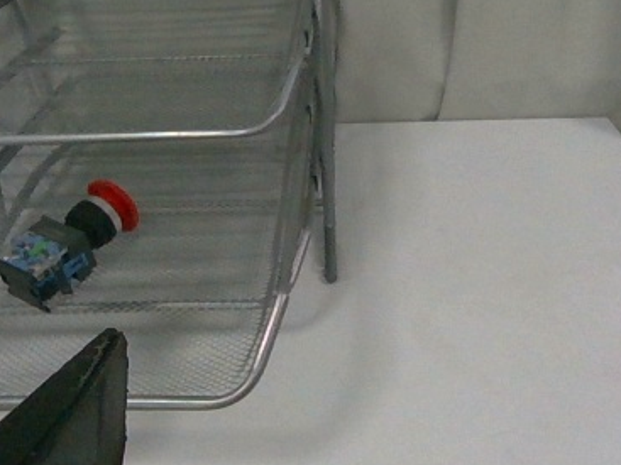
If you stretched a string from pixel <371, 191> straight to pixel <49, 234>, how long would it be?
roughly 31.9cm
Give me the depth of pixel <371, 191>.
roughly 64.2cm
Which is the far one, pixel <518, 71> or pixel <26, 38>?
pixel <518, 71>
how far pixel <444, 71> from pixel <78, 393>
roughly 68.6cm
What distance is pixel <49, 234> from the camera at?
roughly 40.9cm
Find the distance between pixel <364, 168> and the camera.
roughly 67.6cm
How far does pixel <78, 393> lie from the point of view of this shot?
roughly 8.5cm
